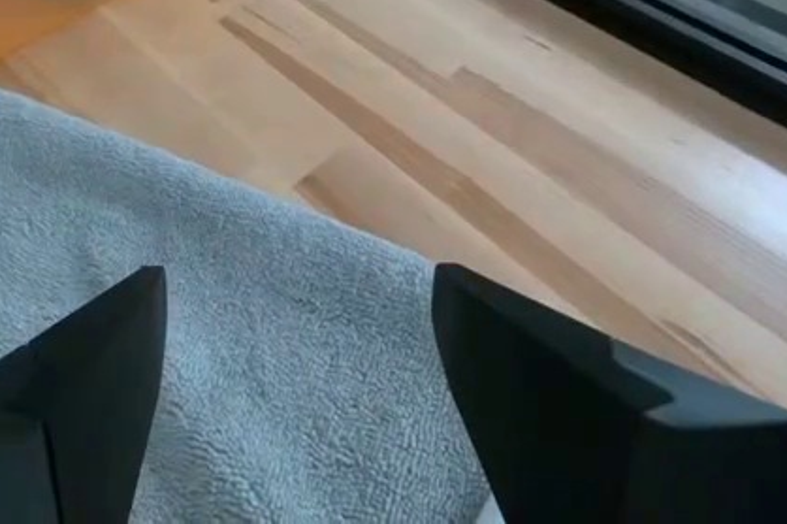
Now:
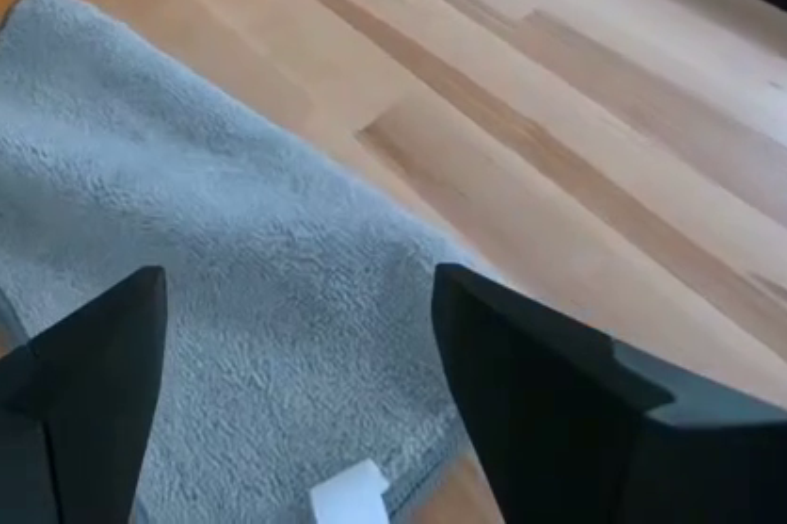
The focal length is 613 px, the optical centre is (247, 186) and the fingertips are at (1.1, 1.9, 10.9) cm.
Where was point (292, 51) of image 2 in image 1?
[234, 104]
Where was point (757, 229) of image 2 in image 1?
[667, 277]
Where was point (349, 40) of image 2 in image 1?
[289, 94]
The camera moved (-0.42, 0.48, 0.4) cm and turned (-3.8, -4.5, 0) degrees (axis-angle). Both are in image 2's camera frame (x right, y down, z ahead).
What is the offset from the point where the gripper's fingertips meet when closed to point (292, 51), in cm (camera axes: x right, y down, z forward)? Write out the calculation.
In image 1: (234, 104)
Lens distortion: small
Without the rotation = (234, 104) rotated by (3.8, 4.5, 0) degrees = (282, 62)
Shift in y = 62 − 51 = 11 px
Pixels from centre = 62 − 186 = -124 px
Depth = (focal length × move down − pixels from centre × move ahead) / shift = (613 × 0.48 − (-124) × 0.4) / 11 = (294.24 − (-49.6)) / 11 = 343.84 / 11 = 31.3 cm
Right of the camera = (x − centre x) × depth / focal length = (292 − 247) × 31.3 / 613 = 2.3 cm
Down from the camera = (y − centre y) × depth / focal length = (51 − 186) × 31.3 / 613 = -6.9 cm
Offset = (right, down, depth) − fingertips = (2.3, -6.9, 31.3) − (1.1, 1.9, 10.9) = (1.2, -8.8, 20.4) cm
Between the fingers? no
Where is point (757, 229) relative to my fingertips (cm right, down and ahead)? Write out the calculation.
In image 1: (667, 277)
Lens distortion: small
Without the rotation = (667, 277) rotated by (3.8, 4.5, 0) degrees = (738, 240)
Shift in x = 738 − 757 = -19 px
Pixels from centre = 738 − 247 = 491 px
Depth = (focal length × move right − pixels from centre × move ahead) / shift = (613 × (-0.42) − 491 × 0.4) / (-19) = (-257.46 − 196.4) / (-19) = -453.86 / (-19) = 23.9 cm
Right of the camera ≈ 20.2 cm
Down from the camera ≈ 1.7 cm
Offset = (right, down, depth) − fingertips = (20.2, 1.7, 23.9) − (1.1, 1.9, 10.9) = (19.1, -0.2, 13.0) cm
Between the fingers? no
